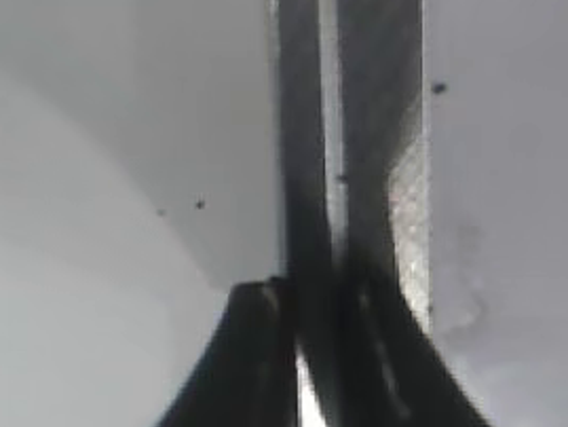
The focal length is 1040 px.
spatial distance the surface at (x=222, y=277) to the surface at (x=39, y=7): 4.0 centimetres
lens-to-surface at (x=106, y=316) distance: 13.3 centimetres
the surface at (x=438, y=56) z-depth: 11.7 centimetres
